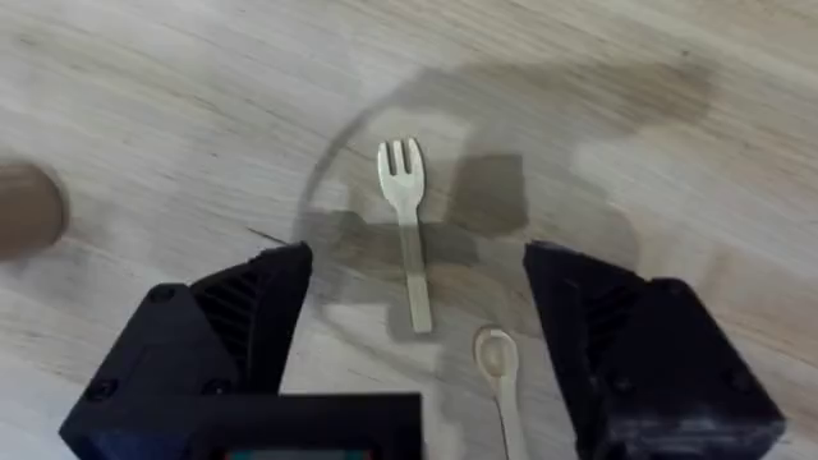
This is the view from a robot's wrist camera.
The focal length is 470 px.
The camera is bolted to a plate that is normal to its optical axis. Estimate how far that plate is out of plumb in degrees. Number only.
79
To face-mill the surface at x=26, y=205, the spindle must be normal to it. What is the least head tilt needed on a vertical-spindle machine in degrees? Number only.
87
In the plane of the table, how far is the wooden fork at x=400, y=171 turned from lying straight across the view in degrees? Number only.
81
